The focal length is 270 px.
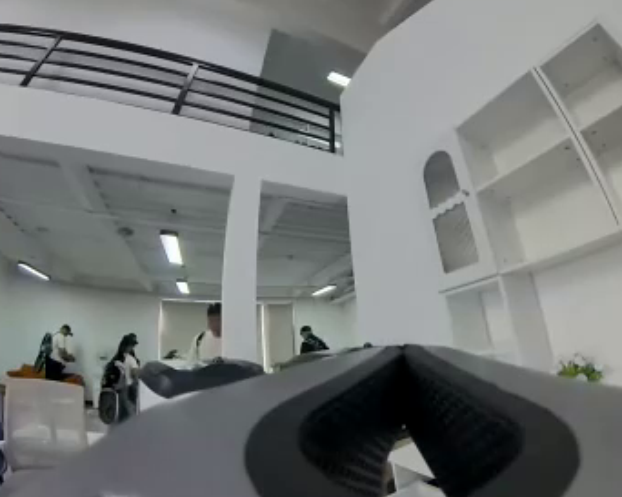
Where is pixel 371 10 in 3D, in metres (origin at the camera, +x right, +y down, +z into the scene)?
(0.777, -4.153, 3.706)

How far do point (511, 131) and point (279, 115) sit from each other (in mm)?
2331

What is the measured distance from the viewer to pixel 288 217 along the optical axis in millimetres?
3357

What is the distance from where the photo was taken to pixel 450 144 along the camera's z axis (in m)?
0.978

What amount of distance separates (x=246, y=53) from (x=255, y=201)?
7.249ft

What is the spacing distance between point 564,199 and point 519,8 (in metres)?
1.103

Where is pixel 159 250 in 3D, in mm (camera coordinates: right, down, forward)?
(-2268, 62, 4152)

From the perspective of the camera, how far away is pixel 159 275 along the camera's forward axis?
17.325 feet

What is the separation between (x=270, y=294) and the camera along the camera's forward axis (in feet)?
22.749

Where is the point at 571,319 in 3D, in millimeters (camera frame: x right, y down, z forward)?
(887, 293, 677)

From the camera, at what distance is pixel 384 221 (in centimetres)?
186.0

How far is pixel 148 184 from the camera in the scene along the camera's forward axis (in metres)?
2.663

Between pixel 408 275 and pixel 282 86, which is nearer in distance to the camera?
pixel 408 275

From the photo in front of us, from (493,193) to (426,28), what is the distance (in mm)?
1629

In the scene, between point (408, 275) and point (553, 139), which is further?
point (408, 275)

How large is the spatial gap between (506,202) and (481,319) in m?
0.528

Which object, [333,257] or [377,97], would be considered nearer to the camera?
[377,97]

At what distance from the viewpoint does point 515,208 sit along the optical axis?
913 mm

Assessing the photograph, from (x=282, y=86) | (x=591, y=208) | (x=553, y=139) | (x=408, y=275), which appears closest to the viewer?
(x=591, y=208)

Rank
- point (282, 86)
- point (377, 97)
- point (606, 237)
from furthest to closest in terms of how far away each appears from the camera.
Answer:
point (282, 86)
point (377, 97)
point (606, 237)

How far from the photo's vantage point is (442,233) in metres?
1.002

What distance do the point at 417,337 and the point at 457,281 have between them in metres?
0.675

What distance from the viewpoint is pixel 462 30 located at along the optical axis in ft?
3.936
